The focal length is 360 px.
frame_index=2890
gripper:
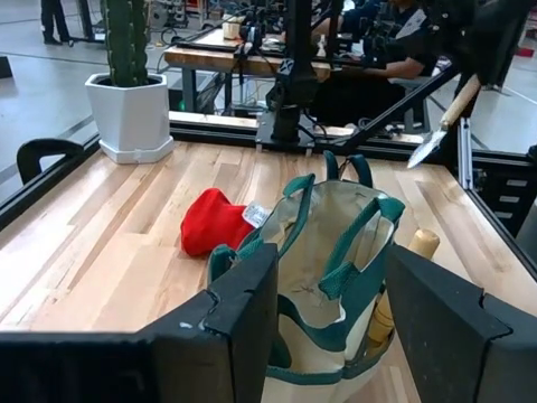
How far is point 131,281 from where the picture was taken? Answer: roughly 43.6 centimetres
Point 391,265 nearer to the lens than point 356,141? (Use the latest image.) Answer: yes
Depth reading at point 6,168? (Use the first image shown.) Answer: roughly 239.8 centimetres
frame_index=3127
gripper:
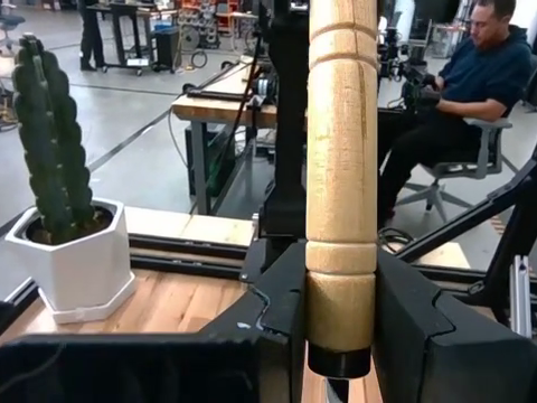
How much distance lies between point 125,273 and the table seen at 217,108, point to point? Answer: roughly 112.2 centimetres
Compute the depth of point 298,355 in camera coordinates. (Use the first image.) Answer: roughly 22.6 centimetres
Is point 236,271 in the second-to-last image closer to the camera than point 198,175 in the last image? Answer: yes
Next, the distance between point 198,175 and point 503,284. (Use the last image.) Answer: roughly 140.2 centimetres
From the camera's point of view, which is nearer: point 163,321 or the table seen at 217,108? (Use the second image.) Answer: point 163,321
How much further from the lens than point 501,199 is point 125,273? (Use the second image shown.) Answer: roughly 9.3 centimetres
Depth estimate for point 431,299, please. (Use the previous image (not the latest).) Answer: roughly 7.2 centimetres
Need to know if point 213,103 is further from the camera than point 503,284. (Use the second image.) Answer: yes
